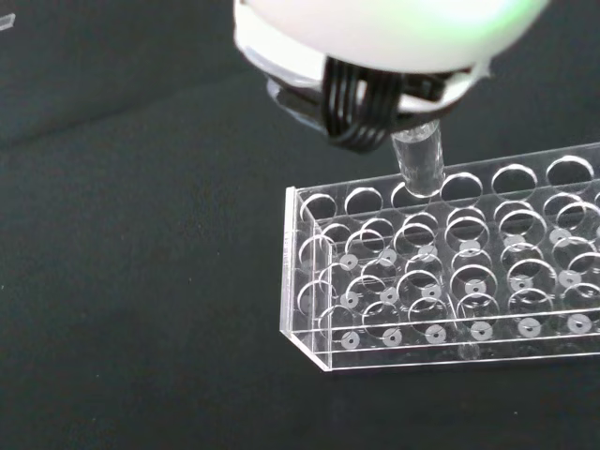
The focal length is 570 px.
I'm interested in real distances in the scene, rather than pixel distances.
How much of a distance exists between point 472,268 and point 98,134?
1.053ft

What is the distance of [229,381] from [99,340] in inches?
4.00

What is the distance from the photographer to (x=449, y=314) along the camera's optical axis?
31.4 cm

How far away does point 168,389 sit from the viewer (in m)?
0.35

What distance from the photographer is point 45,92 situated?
1.721ft

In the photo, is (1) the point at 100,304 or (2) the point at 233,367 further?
(1) the point at 100,304

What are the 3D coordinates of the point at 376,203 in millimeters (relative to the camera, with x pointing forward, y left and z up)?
(357, -46, 14)

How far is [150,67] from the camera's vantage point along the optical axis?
0.49 meters

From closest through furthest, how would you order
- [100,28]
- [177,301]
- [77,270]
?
[177,301]
[77,270]
[100,28]

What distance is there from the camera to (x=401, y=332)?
12.51 inches

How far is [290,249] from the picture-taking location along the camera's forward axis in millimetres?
286

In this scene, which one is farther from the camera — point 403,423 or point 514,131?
point 514,131

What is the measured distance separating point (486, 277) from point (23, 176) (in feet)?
1.24

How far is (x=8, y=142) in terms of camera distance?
509 mm

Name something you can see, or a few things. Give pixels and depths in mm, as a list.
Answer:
- rack (393, 309): 324 mm

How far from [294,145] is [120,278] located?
15.4 cm

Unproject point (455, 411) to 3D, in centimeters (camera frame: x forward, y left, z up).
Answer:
(29.5, -7.8, -9.5)

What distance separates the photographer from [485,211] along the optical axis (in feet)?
1.10
